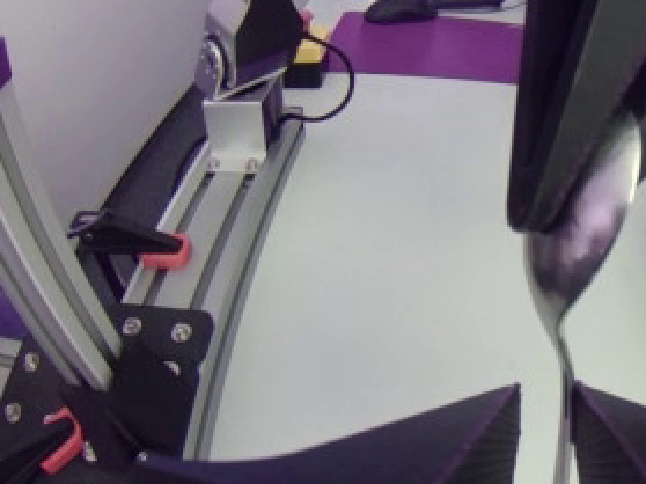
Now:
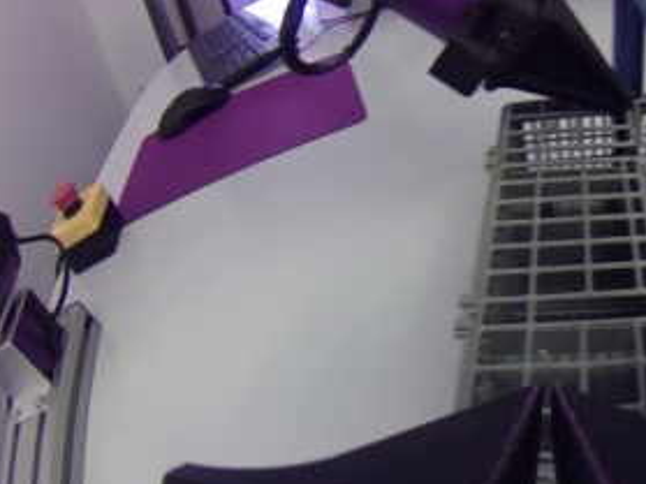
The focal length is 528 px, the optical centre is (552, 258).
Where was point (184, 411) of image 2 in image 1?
[394, 226]
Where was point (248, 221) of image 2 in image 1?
[464, 119]
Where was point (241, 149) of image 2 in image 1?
[453, 63]
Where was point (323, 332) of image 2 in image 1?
hidden
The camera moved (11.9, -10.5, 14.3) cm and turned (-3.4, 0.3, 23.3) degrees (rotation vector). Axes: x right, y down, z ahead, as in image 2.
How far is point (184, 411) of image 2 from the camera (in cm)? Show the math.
Same point in image 1: (394, 226)
Lens distortion: too large to triangulate
Depth by eye ≈ 29.8 cm
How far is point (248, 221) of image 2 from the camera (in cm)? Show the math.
Same point in image 1: (464, 119)
Lens distortion: too large to triangulate
Depth by eye ≈ 44.0 cm
